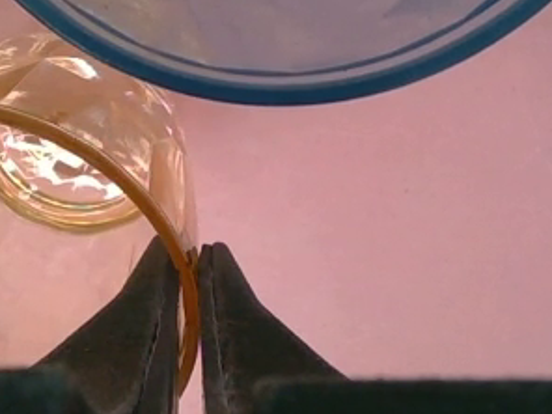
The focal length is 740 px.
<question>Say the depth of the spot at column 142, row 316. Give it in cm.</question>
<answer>approx. 9.9 centimeters</answer>
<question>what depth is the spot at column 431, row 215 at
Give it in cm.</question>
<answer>approx. 24.4 centimeters</answer>
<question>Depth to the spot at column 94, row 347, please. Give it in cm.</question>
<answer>approx. 8.8 centimeters</answer>
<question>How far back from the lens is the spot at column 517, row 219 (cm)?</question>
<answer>approx. 24.6 centimeters</answer>
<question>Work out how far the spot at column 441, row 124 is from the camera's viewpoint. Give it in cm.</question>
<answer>approx. 23.1 centimeters</answer>
